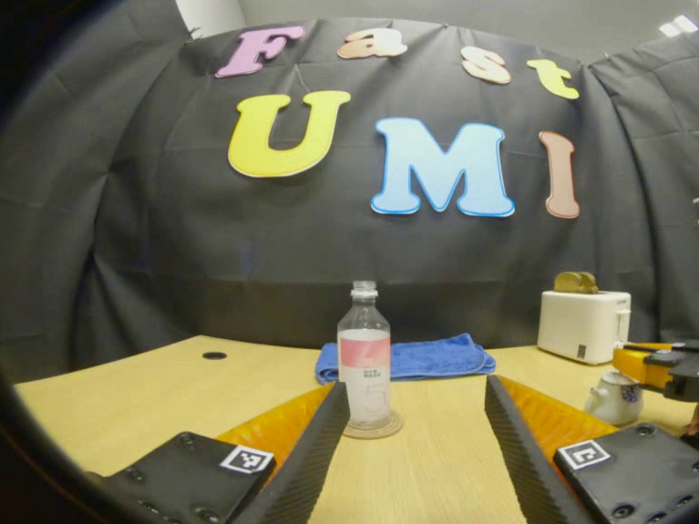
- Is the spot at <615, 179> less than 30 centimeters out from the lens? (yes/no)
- no
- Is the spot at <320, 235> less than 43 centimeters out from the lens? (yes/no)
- no
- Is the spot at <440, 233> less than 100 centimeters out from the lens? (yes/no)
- yes
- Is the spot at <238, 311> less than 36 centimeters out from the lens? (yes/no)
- no
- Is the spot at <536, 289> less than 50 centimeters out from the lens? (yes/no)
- no
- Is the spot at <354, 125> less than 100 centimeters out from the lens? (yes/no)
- yes
